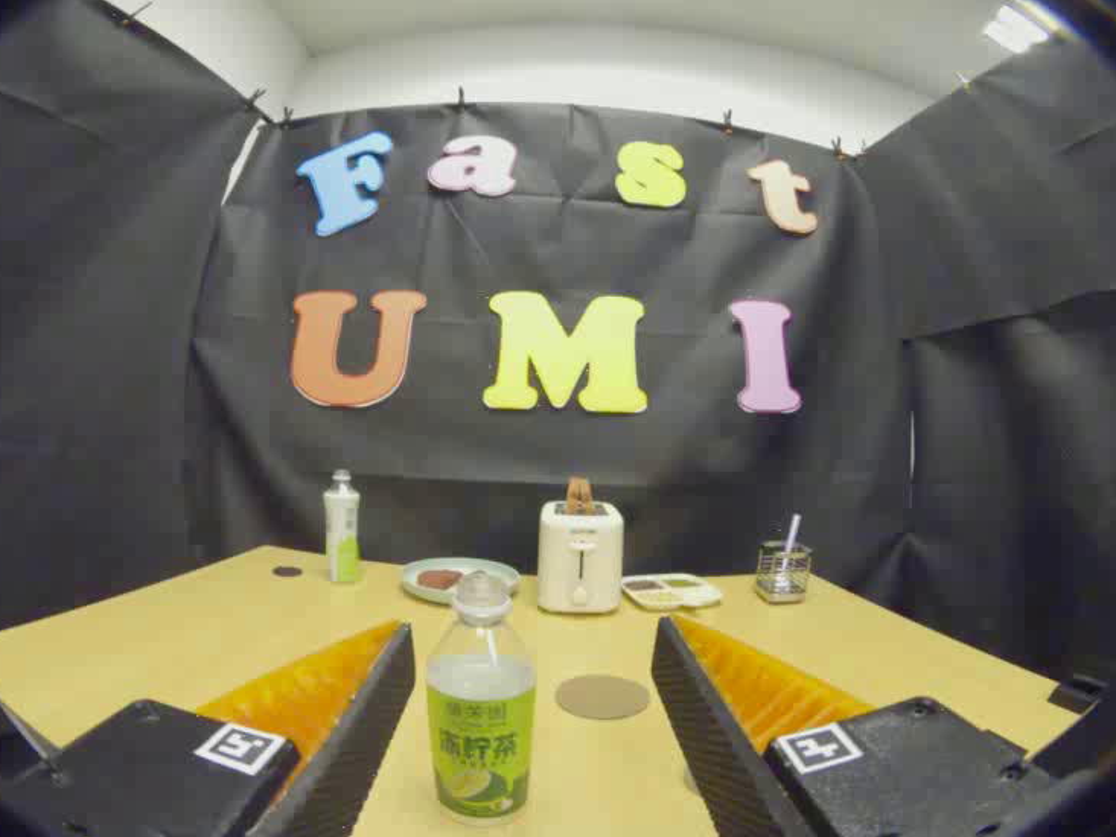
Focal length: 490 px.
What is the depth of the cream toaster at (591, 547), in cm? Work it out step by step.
Physical size ~ 12.5 cm
Edges: (537, 545), (624, 549)
Size in pixels = sqrt((624 - 537)**2 + (549 - 545)**2) = 87 px
Depth = focal length * physical size / size in pixels = 490 * 12.5 / 87 = 70.4 cm
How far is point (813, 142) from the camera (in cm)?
109.4
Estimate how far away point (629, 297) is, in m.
1.054
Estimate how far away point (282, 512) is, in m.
0.986
